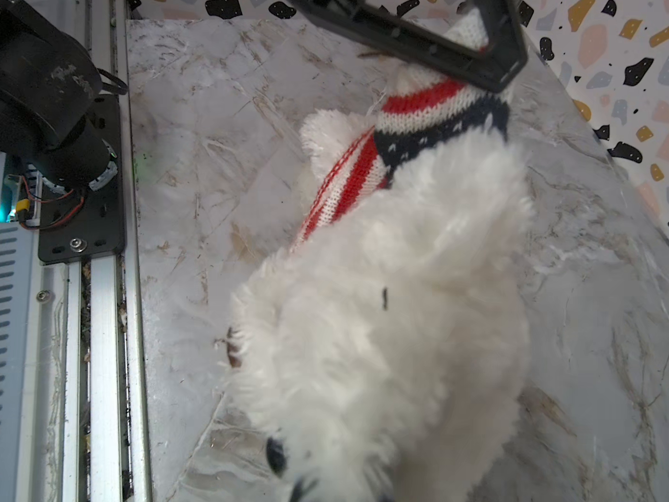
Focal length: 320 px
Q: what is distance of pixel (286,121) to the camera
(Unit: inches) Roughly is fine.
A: I'd say 17 inches.
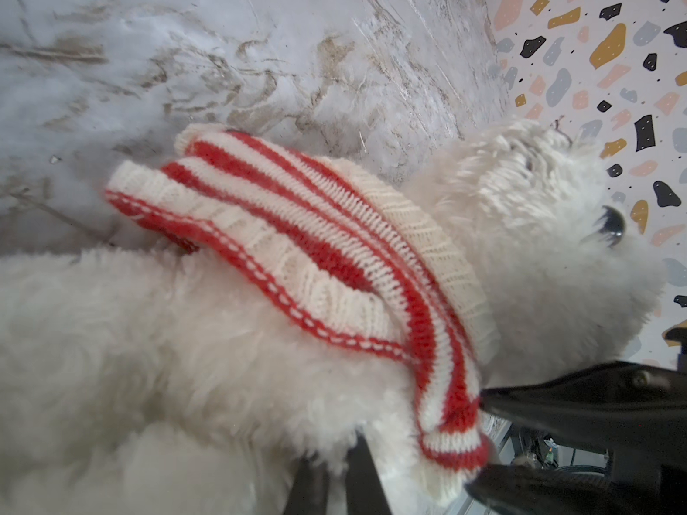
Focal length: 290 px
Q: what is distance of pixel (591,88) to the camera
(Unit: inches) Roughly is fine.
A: I'd say 23 inches.
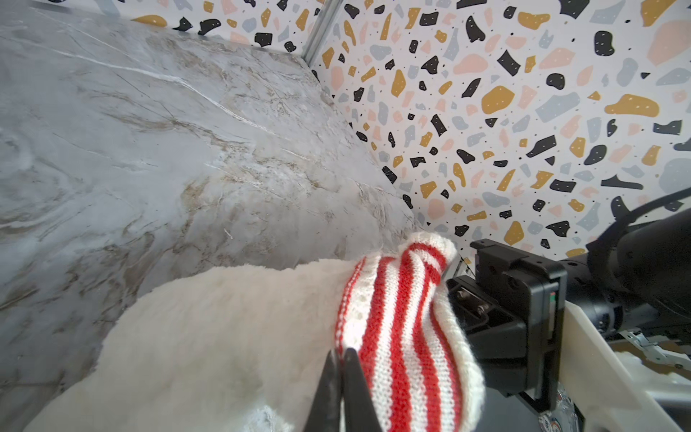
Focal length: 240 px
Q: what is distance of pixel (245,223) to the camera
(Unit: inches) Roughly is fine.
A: I'd say 15 inches.
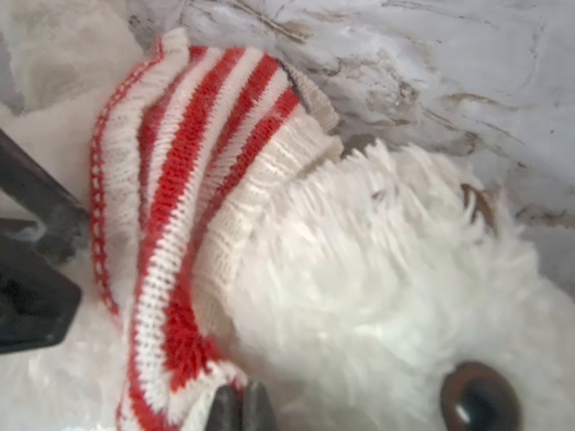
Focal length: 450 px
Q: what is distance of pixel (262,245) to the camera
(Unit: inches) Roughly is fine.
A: I'd say 4 inches.
